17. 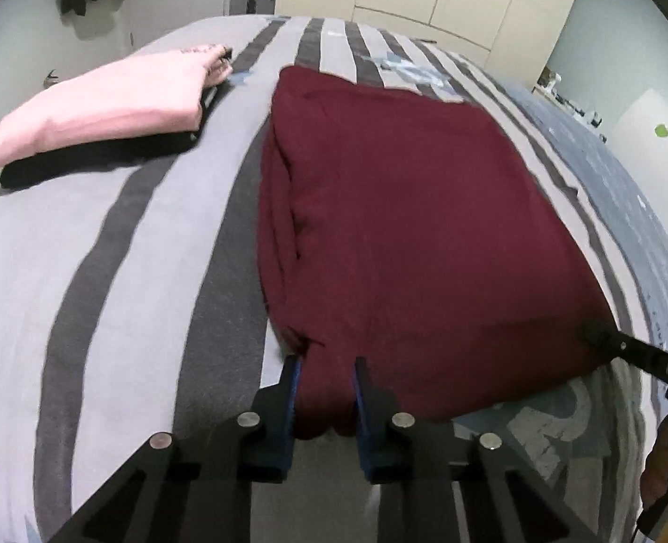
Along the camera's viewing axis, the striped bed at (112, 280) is 12 centimeters out.
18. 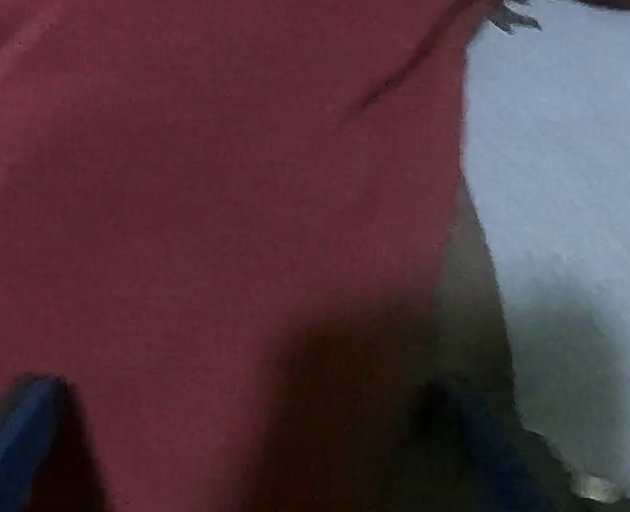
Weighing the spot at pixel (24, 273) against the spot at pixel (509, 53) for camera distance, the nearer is the spot at pixel (24, 273).
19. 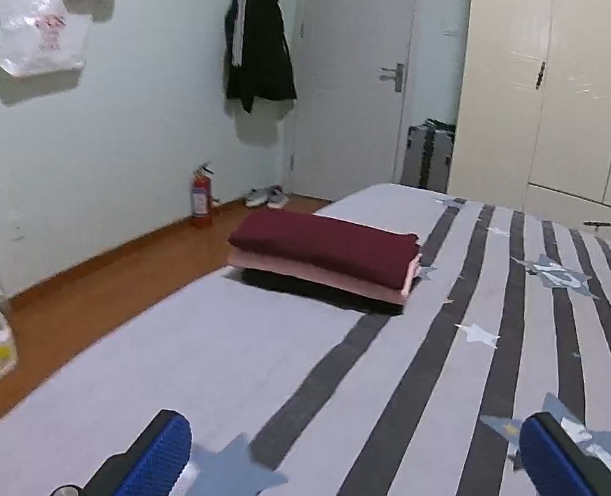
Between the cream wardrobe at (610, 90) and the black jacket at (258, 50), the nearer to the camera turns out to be the cream wardrobe.
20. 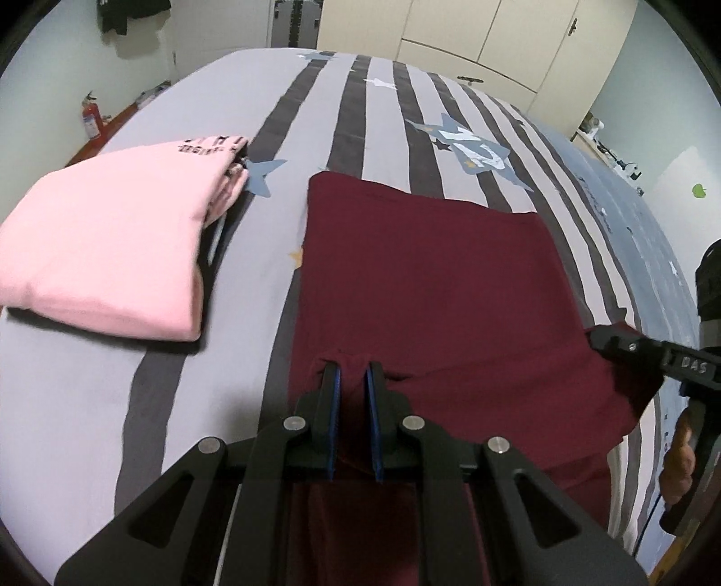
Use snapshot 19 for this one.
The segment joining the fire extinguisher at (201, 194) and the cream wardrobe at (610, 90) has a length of 223 centimeters.
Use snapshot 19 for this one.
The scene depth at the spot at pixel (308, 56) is 261 centimeters.
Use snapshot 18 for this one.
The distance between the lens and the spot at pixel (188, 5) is 12 centimeters.
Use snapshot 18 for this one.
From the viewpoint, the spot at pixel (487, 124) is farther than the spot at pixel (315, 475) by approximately 4 centimeters.
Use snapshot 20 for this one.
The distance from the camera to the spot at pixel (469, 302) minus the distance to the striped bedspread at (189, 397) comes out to 5 centimeters.
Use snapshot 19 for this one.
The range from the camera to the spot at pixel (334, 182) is 281 centimeters.
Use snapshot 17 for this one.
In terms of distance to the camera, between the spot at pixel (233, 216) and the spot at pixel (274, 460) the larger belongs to the spot at pixel (233, 216).
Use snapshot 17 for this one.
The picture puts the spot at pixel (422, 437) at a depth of 6 centimeters.
